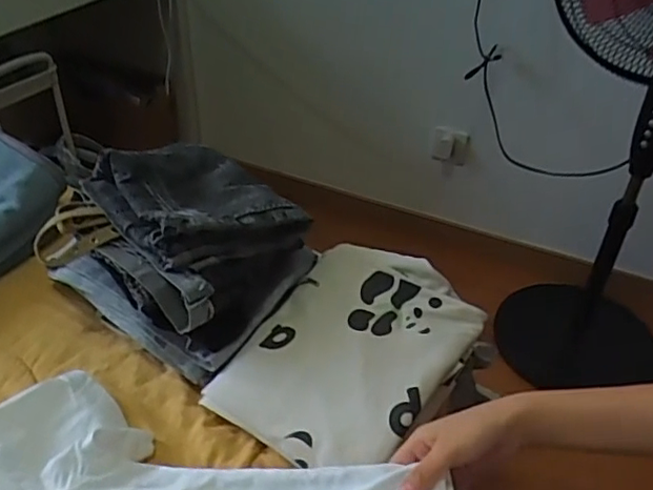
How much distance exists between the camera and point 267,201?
0.69m

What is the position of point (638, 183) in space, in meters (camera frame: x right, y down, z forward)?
(0.546, -0.108, 1.066)

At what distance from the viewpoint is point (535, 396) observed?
1.645 ft

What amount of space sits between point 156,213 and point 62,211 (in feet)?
0.37

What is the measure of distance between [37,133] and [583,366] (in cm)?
133.9

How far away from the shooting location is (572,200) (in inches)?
49.94

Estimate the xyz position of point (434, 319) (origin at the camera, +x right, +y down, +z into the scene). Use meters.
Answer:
(0.117, 0.080, 0.660)

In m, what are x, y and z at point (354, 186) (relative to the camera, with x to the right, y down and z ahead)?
(0.075, -0.153, 1.603)

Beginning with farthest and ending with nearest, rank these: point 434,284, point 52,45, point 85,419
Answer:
point 52,45 > point 434,284 > point 85,419

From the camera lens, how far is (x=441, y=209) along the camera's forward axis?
1478mm

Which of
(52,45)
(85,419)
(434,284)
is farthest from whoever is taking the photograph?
(52,45)

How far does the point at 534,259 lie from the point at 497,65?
502 mm

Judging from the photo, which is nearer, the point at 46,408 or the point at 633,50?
the point at 46,408

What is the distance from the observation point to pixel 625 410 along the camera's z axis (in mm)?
478

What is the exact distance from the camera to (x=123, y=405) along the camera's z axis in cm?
65.9

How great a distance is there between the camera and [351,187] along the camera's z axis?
161.6cm

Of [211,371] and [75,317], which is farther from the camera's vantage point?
[75,317]

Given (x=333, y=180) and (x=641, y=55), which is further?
(x=333, y=180)

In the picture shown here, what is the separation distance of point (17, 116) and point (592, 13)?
1126 millimetres

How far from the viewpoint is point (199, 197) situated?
70.9 centimetres

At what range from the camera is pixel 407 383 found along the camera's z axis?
0.61m

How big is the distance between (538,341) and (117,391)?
1025mm

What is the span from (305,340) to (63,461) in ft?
0.85
